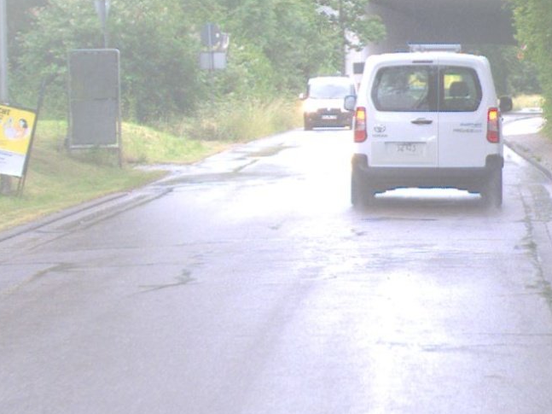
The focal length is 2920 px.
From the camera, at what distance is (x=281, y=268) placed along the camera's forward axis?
21658mm

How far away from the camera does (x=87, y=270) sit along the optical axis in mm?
22238

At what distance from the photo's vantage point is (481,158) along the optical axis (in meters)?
33.3

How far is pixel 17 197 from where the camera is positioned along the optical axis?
34203mm

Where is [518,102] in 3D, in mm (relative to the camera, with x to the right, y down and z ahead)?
(2773, -1181, 33394)

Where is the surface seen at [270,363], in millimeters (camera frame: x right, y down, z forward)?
(-27, 777, 14687)

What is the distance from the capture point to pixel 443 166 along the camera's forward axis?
33.3 metres

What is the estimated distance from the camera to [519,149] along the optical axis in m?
33.3

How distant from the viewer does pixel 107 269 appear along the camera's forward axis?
22.2 m

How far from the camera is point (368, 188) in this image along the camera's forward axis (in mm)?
33778

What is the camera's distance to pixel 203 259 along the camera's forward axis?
22.8 meters
